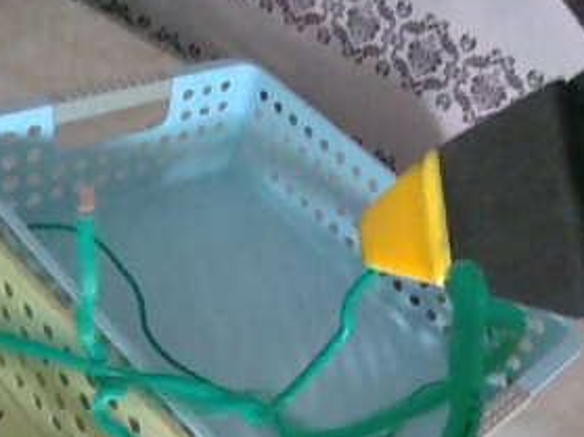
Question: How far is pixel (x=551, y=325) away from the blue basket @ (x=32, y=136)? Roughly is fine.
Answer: 30 centimeters

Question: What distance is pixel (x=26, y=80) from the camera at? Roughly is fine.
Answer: 63 centimeters

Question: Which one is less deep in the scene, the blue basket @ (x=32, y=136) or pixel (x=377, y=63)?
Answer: The blue basket @ (x=32, y=136)

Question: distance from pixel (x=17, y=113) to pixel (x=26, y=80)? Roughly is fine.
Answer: 18 centimeters

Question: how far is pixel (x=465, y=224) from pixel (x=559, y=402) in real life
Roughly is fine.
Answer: 35 centimeters

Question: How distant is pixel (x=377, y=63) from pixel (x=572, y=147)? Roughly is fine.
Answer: 51 centimeters

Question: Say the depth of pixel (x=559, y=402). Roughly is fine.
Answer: 50 centimeters

